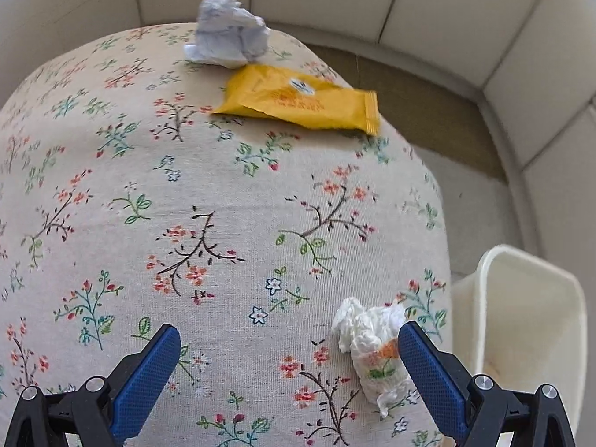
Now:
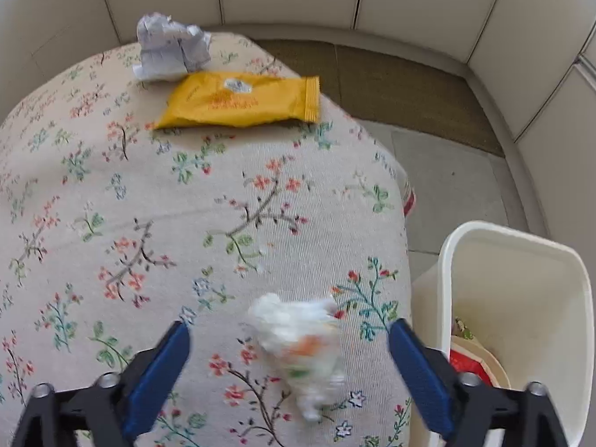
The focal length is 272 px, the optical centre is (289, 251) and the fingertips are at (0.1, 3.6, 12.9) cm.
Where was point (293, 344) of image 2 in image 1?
[379, 345]
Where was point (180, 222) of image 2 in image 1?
[247, 217]
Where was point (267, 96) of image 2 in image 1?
[331, 102]
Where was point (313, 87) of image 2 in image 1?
[371, 102]
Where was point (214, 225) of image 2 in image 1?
[285, 223]
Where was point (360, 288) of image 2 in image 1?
[419, 296]
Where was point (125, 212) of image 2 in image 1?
[179, 198]
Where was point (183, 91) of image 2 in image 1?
[245, 80]
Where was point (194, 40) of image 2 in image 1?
[256, 30]
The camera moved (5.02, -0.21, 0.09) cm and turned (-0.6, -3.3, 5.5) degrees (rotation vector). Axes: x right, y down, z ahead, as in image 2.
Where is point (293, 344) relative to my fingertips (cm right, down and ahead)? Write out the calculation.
Same point in image 1: (379, 345)
Lens distortion: too large to triangulate
Depth by eye ~ 11.0 cm
Right of the camera = (x - centre x) * depth / focal length = (293 - 289) * 11.0 / 272 = 0.2 cm
Down from the camera = (y - centre y) * depth / focal length = (344 - 251) * 11.0 / 272 = 3.8 cm
From the fingertips = (right, down, depth) - fingertips = (0.2, 3.8, 11.0) - (0.1, 3.6, 12.9) = (0.1, 0.2, -1.9) cm
Between the fingers? yes
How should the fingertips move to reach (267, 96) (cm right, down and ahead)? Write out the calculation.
Same point in image 1: (331, 102)
Lens distortion: too large to triangulate
Depth by eye ~ 19.0 cm
Right of the camera ~ -1.7 cm
Down from the camera ~ -12.3 cm
From the fingertips = (right, down, depth) - fingertips = (-1.7, -12.3, 19.0) - (0.1, 3.6, 12.9) = (-1.8, -15.9, 6.1) cm
Between the fingers? no
